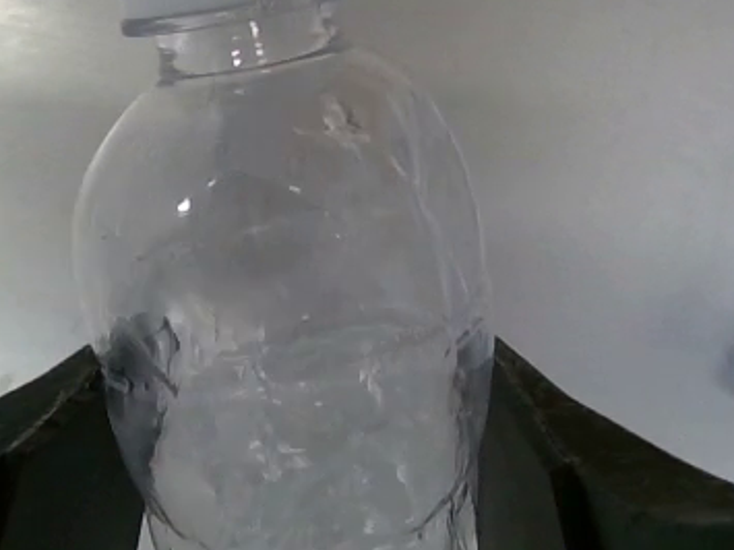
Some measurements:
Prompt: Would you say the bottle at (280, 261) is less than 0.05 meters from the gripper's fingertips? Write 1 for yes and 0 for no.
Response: 1

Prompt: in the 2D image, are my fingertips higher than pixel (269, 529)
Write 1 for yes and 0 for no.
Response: 1

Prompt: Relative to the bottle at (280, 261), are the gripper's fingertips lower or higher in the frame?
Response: lower

